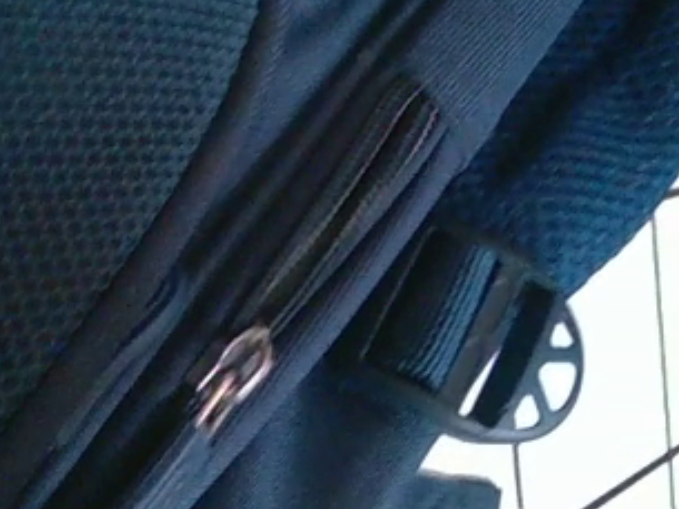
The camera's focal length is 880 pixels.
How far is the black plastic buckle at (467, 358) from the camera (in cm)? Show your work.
Physical size ~ 3.1 cm
Edges: (428, 416), (532, 266)
Size in pixels = sqrt((532 - 428)**2 + (416 - 266)**2) = 183 px
Depth = focal length * physical size / size in pixels = 880 * 3.1 / 183 = 14.9 cm
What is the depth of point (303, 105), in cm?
13.4
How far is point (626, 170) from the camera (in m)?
0.16
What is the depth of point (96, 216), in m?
0.10
